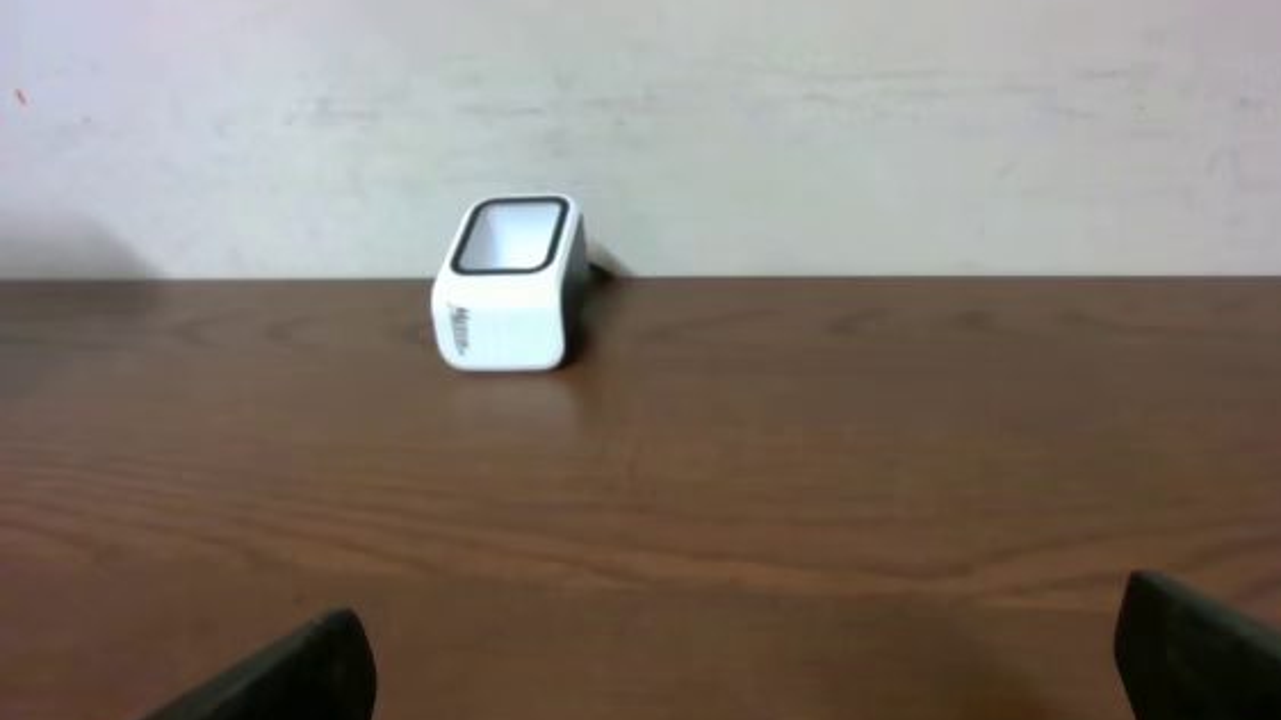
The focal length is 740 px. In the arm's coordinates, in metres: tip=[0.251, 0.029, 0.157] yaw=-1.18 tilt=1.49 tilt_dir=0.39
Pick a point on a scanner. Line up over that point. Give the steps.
Scanner: pixel (511, 285)
Spot straight below the gripper: below the image
Offset right in the image ≈ -0.140 m
Offset up in the image ≈ 0.376 m
Image right, in the arm's axes = (cos(yaw), sin(yaw)) = (cos(-1.18), sin(-1.18)) = (0.381, -0.925)
Image up, in the arm's axes = (-sin(yaw), cos(yaw)) = (0.925, 0.381)
Move = offset right × image right + offset up × image up = -0.140 × (0.381, -0.925) + 0.376 × (0.925, 0.381) = (0.294, 0.273) m
Target = tip + move = (0.251, 0.029) + (0.294, 0.273) = (0.545, 0.302) m
Distance to move = √(0.294² + 0.273²) = 0.401 m
Lined up before the move (within 0.02 m)? 0.401 ≥ 0.02, so no
